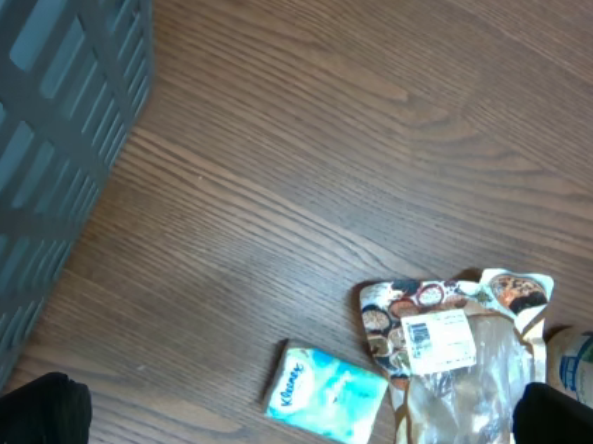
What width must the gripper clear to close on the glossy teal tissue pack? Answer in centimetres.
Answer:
5.2
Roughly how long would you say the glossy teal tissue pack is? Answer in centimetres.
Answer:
7.5
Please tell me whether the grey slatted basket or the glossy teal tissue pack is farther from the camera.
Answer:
glossy teal tissue pack
